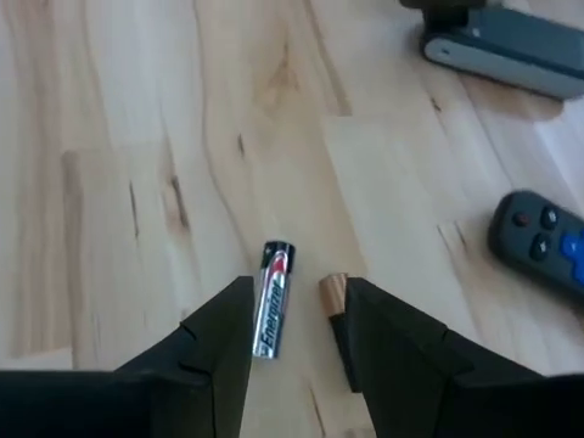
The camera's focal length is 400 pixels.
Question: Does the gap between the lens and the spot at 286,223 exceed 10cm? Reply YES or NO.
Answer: YES.

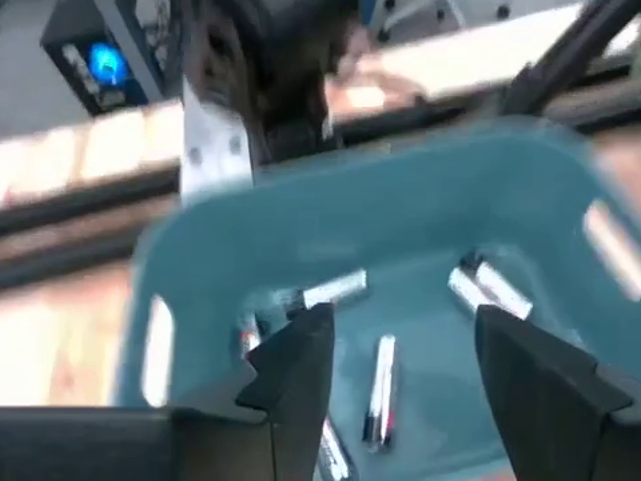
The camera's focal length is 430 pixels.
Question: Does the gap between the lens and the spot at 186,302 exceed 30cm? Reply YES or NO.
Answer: NO.

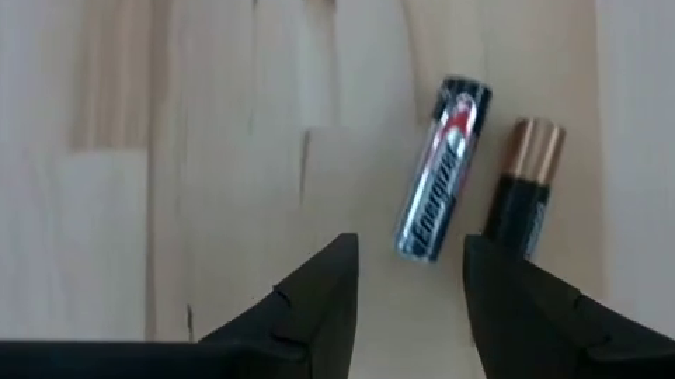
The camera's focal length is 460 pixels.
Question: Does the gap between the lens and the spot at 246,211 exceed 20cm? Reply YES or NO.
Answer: NO.

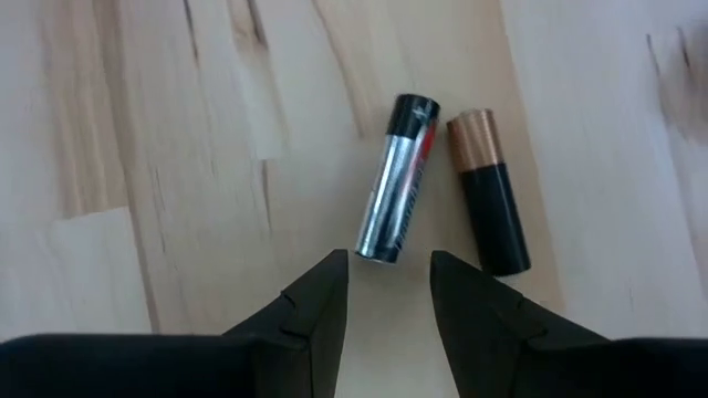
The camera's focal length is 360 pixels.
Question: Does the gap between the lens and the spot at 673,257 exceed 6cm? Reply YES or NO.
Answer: YES.

